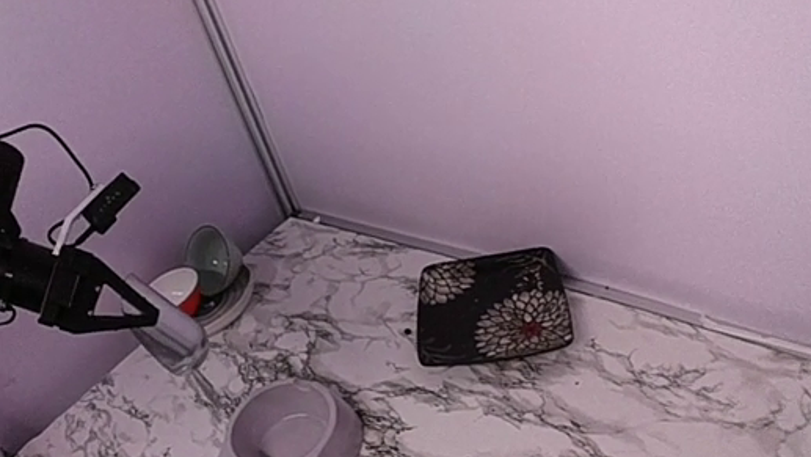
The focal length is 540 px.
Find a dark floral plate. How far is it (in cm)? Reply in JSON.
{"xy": [490, 308], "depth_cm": 68.7}
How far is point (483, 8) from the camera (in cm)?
55.5
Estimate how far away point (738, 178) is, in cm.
45.2
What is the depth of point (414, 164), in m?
0.80
